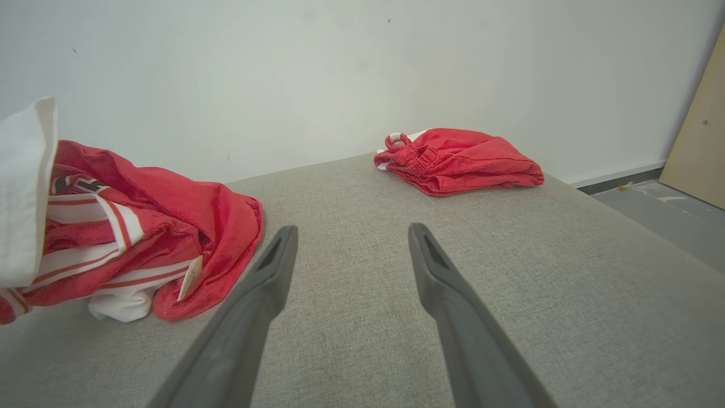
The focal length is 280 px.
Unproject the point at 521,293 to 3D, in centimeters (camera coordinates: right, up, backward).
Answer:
(11.7, -5.0, -20.4)

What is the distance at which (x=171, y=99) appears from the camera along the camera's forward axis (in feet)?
1.717

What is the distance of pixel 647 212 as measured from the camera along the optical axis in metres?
0.763

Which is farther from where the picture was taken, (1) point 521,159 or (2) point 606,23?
(2) point 606,23

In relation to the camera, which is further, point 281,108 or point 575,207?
point 281,108

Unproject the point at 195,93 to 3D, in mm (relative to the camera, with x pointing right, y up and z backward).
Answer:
(-326, 255, -528)

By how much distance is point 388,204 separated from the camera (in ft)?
1.034

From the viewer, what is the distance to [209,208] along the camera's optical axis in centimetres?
24.3

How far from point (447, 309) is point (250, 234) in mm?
228

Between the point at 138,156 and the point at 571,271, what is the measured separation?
29.02 inches

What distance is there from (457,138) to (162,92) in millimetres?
547

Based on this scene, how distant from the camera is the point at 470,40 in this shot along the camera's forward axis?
57.6cm

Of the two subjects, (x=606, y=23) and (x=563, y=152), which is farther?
(x=563, y=152)

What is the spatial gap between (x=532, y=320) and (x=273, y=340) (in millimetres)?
179

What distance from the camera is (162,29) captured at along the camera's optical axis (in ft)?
1.538

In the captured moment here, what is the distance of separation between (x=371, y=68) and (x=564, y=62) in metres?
0.465

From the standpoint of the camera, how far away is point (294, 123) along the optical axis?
0.592 meters

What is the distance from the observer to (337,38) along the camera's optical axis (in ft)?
1.744

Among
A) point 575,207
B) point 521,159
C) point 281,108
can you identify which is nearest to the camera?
point 575,207

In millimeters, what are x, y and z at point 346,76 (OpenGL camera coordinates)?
(-36, 307, -567)

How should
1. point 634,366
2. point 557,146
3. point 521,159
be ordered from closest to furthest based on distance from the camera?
1. point 634,366
2. point 521,159
3. point 557,146

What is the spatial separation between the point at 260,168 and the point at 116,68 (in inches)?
11.89

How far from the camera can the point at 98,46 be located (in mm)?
459
